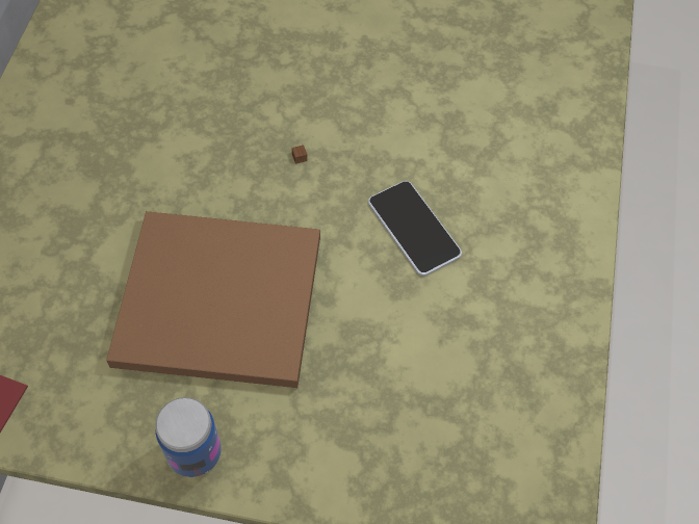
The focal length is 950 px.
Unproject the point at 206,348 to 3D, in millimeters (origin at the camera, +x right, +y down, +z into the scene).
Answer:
(-186, 113, 1238)

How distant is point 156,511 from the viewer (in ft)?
6.675

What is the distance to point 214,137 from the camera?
56.74 inches

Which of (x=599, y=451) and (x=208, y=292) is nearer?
(x=599, y=451)

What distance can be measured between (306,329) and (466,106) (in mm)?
458

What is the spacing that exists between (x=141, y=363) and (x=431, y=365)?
376mm

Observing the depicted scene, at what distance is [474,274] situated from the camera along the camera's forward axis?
1.328 meters

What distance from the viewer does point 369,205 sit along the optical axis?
1.378 metres

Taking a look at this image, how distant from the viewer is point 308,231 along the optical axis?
52.40 inches

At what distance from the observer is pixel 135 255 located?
1.307m

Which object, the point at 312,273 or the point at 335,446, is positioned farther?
the point at 312,273

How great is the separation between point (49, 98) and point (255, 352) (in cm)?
55.8

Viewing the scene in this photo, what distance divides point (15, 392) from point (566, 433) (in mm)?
708

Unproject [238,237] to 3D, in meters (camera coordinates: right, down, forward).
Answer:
(-0.154, -0.034, 1.324)

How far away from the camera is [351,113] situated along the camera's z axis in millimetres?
1468

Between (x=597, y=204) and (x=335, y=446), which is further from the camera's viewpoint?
(x=597, y=204)

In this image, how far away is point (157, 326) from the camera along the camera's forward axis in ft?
4.111
